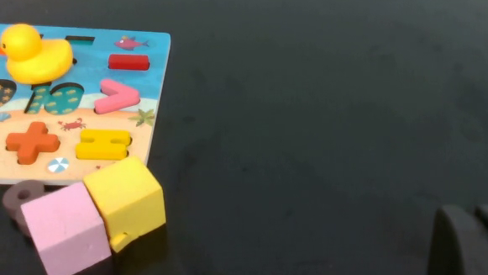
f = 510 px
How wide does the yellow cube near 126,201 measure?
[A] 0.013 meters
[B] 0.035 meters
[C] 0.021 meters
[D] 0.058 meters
[B] 0.035 meters
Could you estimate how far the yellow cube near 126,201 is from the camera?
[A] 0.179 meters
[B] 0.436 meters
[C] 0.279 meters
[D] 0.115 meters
[C] 0.279 meters
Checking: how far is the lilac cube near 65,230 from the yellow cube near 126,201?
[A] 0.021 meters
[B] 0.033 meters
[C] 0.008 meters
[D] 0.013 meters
[B] 0.033 meters
